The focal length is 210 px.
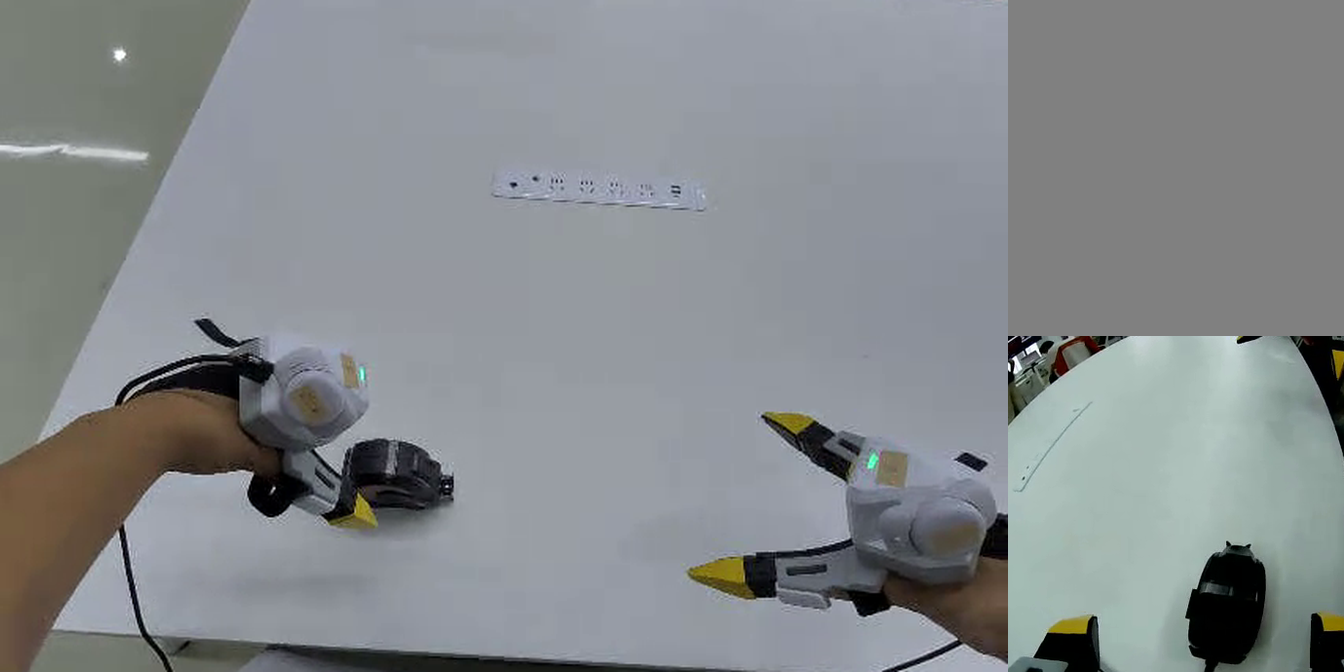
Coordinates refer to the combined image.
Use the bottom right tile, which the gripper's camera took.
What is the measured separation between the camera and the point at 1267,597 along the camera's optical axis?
16.7 cm

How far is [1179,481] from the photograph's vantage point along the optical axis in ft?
0.86

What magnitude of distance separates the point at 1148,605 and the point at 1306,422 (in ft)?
1.17

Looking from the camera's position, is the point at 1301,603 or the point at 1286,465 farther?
the point at 1286,465

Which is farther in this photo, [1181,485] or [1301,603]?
[1181,485]

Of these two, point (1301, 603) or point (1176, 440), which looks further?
point (1176, 440)

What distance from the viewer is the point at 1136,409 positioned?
0.39 metres

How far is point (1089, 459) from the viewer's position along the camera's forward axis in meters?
0.34

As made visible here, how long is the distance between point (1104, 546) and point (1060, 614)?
10.9 cm

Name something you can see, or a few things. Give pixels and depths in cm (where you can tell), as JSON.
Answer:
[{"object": "tape measure", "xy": [1226, 606]}, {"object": "white table", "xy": [1140, 465], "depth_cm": 29.6}]

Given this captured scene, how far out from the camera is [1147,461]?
296 millimetres

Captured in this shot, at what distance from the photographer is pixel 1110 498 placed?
0.906ft

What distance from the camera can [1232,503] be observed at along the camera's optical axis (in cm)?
22.9

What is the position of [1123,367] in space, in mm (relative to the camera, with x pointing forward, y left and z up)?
(609, 212, 483)

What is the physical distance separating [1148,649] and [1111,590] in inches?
2.94

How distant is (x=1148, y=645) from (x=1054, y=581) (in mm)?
155

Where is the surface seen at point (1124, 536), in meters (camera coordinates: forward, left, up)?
(0.239, 0.062, -0.037)

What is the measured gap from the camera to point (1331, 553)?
0.17 meters
